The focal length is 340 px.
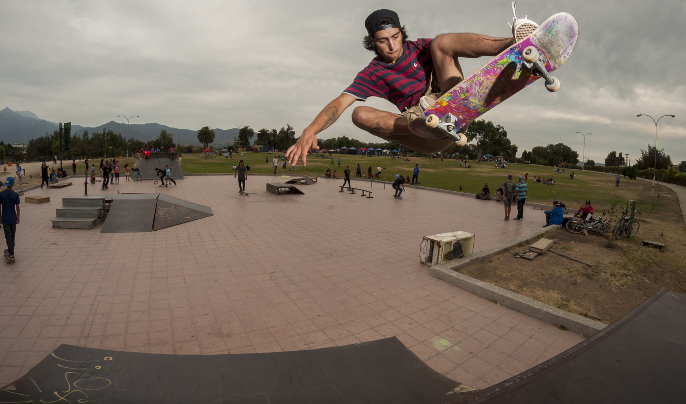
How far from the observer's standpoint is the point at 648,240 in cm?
1202

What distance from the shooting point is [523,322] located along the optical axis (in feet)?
18.5

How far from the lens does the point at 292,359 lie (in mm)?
3934

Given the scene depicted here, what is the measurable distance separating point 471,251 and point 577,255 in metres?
3.13

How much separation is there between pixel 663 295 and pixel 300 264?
6145 millimetres

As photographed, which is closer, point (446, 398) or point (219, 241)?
point (446, 398)

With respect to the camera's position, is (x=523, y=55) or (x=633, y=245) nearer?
(x=523, y=55)

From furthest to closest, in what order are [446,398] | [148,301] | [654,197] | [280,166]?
[280,166] → [654,197] → [148,301] → [446,398]

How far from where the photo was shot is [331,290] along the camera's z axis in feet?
21.3

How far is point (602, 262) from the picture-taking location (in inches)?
353

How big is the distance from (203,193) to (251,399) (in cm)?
1871

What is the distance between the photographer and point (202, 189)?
21.9 meters

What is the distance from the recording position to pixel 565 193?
1009 inches

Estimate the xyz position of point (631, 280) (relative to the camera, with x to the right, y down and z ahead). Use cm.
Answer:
(628, 173, 783)

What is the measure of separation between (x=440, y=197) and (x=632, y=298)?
14550mm

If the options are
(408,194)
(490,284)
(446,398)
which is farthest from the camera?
(408,194)

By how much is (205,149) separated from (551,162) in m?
75.7

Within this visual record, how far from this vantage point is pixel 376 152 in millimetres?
60776

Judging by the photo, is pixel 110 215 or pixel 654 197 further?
pixel 654 197

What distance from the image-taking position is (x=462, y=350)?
4.67 m

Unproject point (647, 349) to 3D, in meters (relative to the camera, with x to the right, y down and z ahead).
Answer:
(1.91, 0.94, 2.25)

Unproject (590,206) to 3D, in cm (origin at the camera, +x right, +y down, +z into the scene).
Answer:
(875, 18, 1277)

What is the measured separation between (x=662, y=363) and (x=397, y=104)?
8.20ft
